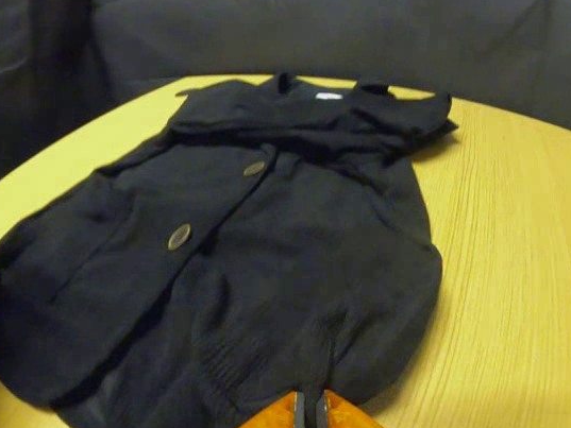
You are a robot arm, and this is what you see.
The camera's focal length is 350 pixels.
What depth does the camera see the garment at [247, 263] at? 10 inches
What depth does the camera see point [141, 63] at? 33 inches
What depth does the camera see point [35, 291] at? 9 inches
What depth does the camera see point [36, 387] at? 7 inches
